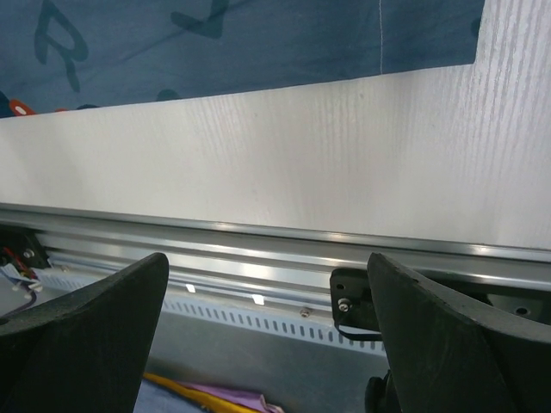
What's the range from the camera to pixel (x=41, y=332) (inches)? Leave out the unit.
3
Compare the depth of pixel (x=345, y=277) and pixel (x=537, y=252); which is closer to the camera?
pixel (x=537, y=252)
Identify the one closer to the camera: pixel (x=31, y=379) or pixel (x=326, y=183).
pixel (x=31, y=379)
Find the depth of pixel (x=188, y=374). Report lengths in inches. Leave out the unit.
21
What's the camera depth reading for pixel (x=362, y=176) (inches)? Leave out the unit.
10
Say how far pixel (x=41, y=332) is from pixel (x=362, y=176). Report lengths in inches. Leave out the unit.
9
